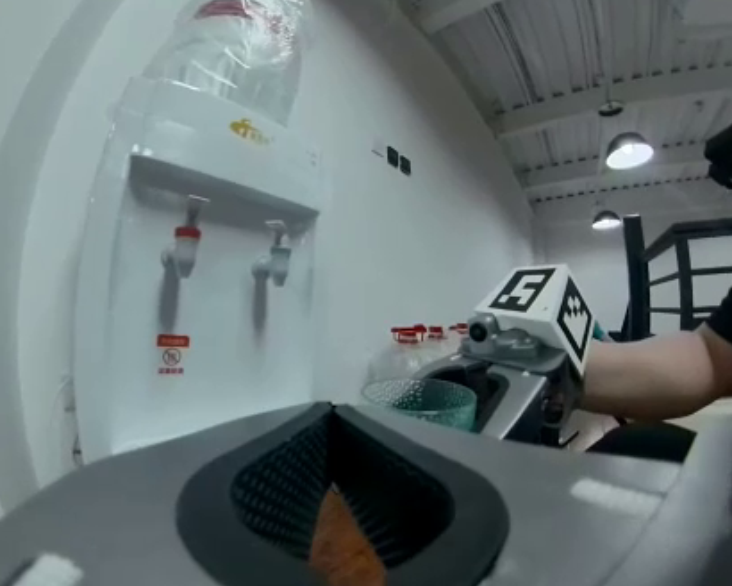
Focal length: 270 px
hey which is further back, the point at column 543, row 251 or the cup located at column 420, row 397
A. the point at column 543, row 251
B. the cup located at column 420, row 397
A
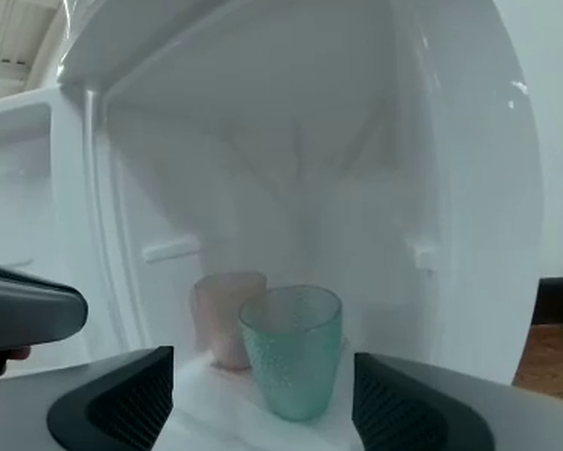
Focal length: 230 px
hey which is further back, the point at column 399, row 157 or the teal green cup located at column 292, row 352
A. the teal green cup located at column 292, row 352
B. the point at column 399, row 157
B
